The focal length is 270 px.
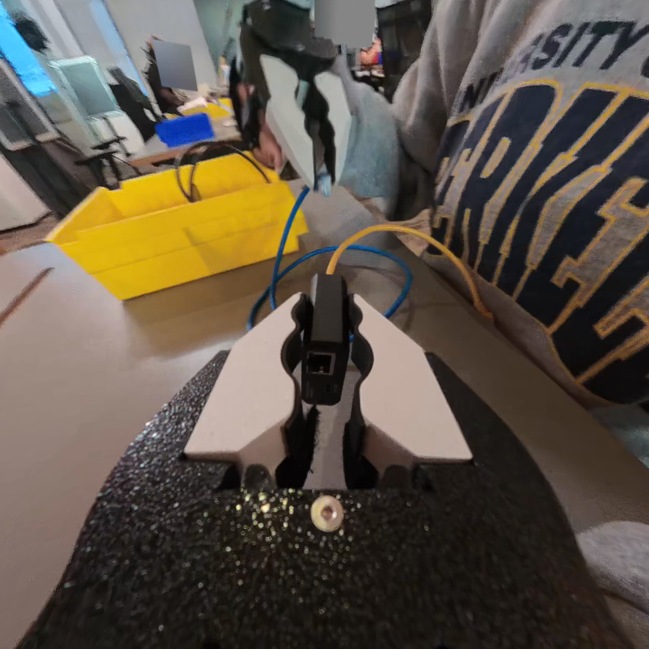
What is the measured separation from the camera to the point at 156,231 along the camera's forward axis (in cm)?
33.1

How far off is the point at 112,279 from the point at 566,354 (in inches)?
19.25

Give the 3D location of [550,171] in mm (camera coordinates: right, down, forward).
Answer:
(156, -106, 188)

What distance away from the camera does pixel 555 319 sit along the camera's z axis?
0.660 feet

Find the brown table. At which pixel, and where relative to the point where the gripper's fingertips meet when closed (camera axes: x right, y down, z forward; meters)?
(70, 351), offset (-0.305, 0.049, 0.175)

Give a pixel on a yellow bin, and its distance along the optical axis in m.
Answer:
(158, 239), 0.339 m

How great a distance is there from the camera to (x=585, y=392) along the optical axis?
197mm

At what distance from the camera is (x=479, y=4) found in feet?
0.811

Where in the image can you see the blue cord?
[281, 253]

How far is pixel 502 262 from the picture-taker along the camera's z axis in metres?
0.231

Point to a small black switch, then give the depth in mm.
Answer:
(325, 333), 117 mm

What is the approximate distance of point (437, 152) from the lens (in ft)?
1.047

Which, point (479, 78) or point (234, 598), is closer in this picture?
point (234, 598)

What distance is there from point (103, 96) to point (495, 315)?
2944 mm

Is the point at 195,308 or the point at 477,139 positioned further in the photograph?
the point at 195,308

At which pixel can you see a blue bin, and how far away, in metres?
(184, 128), 1.495 metres

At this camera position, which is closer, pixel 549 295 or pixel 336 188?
pixel 549 295

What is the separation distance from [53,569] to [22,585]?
18mm

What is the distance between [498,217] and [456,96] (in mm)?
151

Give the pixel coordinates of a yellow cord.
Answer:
(386, 228)

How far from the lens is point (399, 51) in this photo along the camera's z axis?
222.6 centimetres

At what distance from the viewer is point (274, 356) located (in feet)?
0.297

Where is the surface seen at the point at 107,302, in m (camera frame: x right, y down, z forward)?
(-0.314, -0.032, 0.395)
